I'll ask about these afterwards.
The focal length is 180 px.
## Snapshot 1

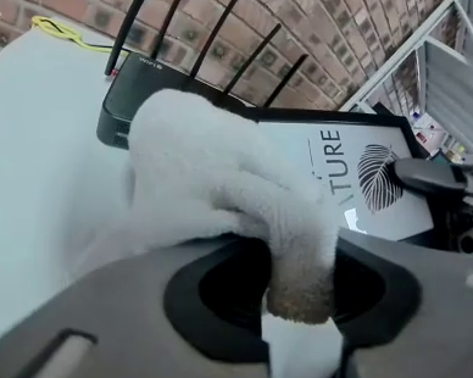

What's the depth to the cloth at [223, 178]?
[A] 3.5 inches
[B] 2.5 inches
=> A
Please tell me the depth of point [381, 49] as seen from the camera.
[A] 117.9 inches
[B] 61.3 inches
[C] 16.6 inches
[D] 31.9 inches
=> C
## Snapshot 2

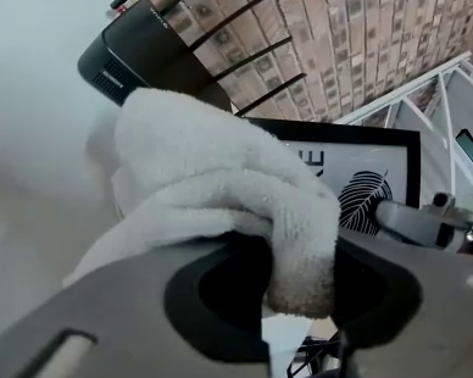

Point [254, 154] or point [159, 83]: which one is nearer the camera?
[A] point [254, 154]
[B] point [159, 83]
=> A
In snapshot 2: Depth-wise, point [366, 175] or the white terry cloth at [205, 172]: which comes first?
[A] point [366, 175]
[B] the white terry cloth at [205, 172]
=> B
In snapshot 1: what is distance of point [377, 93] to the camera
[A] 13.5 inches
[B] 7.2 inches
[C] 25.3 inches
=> C
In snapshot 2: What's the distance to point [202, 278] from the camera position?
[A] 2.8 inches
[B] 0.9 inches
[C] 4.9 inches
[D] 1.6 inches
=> A
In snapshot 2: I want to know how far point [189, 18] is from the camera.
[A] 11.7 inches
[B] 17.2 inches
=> A
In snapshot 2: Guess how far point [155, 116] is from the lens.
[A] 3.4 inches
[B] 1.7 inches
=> A
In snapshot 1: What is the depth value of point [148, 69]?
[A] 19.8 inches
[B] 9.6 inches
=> B
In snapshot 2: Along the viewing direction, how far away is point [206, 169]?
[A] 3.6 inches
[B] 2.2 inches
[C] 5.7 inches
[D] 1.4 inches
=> A
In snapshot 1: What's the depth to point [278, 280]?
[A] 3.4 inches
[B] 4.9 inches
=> A
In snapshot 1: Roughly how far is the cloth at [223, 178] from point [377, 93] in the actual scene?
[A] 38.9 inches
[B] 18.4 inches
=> A
